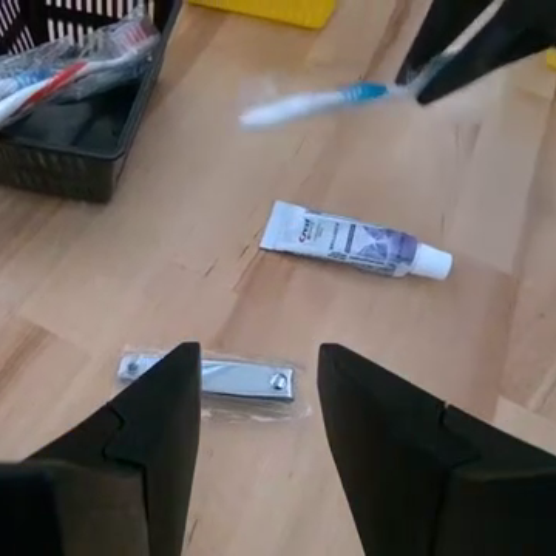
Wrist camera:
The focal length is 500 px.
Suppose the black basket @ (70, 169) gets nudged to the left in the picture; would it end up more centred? No
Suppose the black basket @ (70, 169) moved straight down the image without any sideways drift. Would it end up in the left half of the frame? Yes
